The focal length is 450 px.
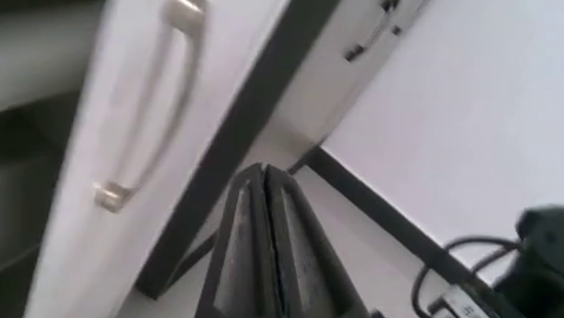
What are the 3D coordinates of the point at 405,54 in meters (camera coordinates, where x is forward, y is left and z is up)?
(1.148, -0.291, 0.249)

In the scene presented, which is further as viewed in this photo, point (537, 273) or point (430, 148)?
point (430, 148)

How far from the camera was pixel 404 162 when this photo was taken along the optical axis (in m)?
1.243

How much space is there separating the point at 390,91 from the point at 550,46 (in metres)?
0.339

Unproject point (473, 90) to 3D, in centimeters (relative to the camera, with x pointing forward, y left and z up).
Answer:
(111.6, -43.8, 15.6)

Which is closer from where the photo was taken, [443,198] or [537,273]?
[537,273]

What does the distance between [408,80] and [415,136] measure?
0.143 m

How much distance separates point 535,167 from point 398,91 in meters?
0.361

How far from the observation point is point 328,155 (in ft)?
4.342

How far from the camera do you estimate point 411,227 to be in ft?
4.267

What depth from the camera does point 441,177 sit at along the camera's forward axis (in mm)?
1216

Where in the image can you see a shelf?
(7, 40)

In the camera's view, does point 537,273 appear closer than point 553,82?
Yes

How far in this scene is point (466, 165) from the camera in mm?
1180

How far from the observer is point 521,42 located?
3.427 feet

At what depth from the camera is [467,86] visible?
1.119m

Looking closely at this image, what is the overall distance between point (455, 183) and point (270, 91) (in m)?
0.888

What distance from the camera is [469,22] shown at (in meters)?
1.072
